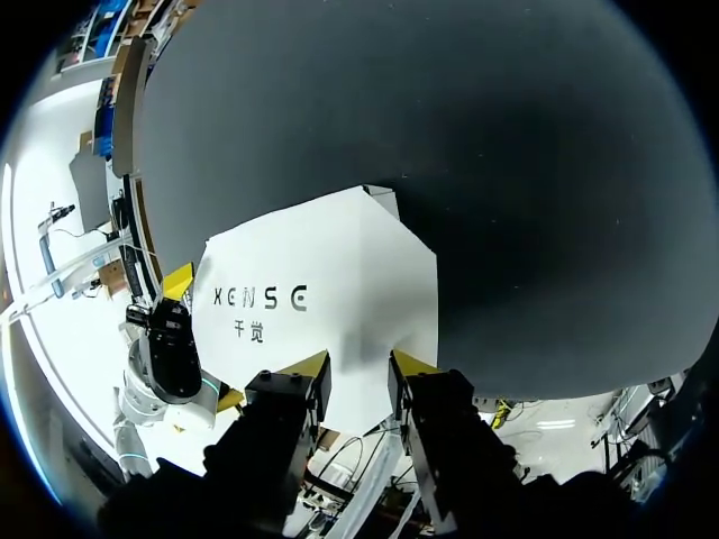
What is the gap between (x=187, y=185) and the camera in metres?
0.278

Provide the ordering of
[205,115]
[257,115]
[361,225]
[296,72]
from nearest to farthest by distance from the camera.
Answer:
[361,225], [296,72], [257,115], [205,115]

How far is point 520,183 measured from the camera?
0.114 m

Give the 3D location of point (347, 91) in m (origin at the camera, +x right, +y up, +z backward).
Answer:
(-0.011, 0.131, -0.138)

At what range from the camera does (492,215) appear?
0.424 ft

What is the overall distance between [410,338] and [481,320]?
74 mm

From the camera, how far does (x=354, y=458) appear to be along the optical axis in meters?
1.803

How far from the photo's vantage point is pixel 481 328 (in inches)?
6.26

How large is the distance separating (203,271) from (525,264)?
290 mm

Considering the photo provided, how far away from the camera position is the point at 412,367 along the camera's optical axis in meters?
0.089

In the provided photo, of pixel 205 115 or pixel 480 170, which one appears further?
pixel 205 115

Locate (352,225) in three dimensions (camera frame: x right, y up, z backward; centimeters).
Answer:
(-0.5, 2.3, -11.7)

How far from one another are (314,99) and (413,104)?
8.2 cm

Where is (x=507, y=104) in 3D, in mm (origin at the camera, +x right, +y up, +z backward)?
(88, 101, -97)

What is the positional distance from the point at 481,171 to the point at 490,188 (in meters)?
0.012

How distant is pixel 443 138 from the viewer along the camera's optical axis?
12.6cm

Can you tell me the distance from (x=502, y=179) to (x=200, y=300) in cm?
29.0

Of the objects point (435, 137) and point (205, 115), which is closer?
point (435, 137)

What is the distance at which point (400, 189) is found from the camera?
0.151m

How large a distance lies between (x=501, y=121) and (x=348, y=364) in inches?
6.41

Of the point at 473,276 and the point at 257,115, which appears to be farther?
the point at 257,115

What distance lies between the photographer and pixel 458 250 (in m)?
0.148

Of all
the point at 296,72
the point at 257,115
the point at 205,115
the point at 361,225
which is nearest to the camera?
the point at 361,225
